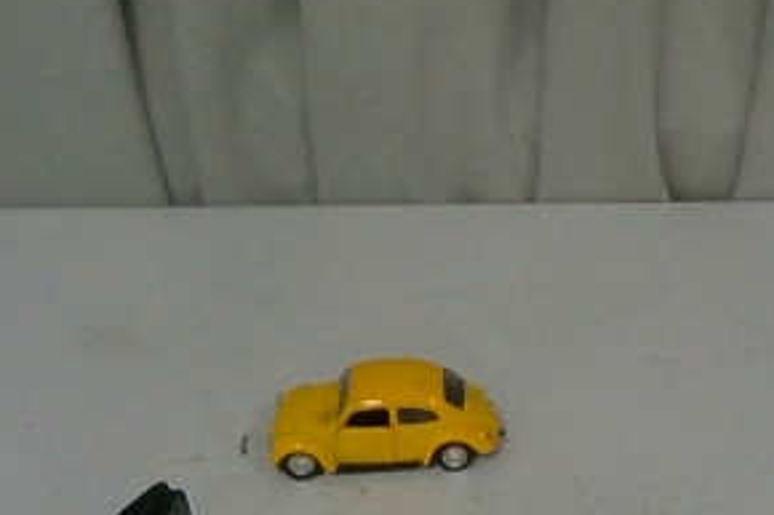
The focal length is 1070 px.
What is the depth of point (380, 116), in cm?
62.0
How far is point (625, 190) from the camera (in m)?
0.654
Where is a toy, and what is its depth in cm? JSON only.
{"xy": [391, 414], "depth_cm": 44.7}
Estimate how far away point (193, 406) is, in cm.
51.3
